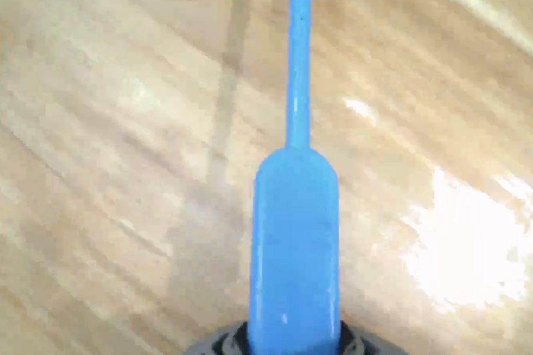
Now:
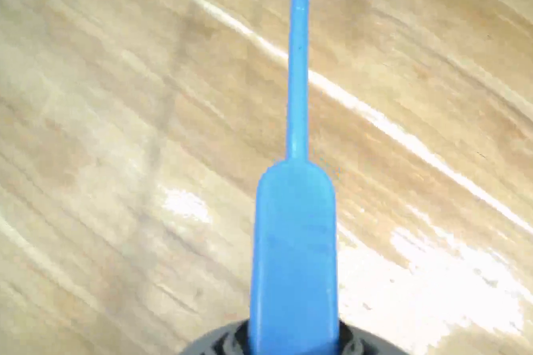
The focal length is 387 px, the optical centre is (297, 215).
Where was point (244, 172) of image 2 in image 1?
[240, 48]
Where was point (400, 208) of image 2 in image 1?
[474, 103]
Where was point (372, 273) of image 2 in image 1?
[434, 198]
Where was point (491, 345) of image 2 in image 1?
out of view
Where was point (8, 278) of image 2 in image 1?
out of view
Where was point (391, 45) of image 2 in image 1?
out of view
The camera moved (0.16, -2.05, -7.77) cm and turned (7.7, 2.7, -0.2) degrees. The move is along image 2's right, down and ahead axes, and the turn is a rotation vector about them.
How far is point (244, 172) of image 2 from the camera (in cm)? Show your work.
In image 1: (240, 48)
Lens distortion: small
Without the rotation = (240, 48) rotated by (-7.7, -2.7, 0.2) degrees = (225, 105)
Shift in y = 105 − 172 = -67 px
Pixels from centre = 105 − 215 = -110 px
Depth = (focal length × move down − pixels from centre × move ahead) / shift = (387 × (-2.05) − (-110) × (-7.77)) / (-67) = (-793.35 − 854.7) / (-67) = -1648.05 / (-67) = 24.6 cm
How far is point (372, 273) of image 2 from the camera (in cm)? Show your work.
In image 1: (434, 198)
Lens distortion: small
Without the rotation = (434, 198) rotated by (-7.7, -2.7, 0.2) degrees = (414, 250)
Shift in x = 414 − 372 = 42 px
Pixels from centre = 414 − 297 = 117 px
Depth = (focal length × move right − pixels from centre × move ahead) / shift = (387 × 0.16 − 117 × (-7.77)) / 42 = (61.92 − (-909.09)) / 42 = 971.01 / 42 = 23.1 cm
